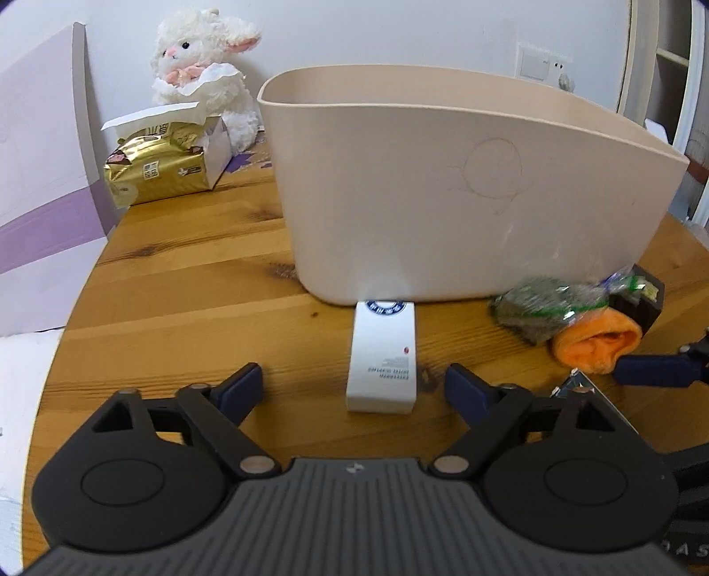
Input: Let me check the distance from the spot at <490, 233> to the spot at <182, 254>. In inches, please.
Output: 9.0 inches
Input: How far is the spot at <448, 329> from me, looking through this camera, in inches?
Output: 7.4 inches
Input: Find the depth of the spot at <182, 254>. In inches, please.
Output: 9.7 inches
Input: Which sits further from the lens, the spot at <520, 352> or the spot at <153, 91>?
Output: The spot at <153, 91>
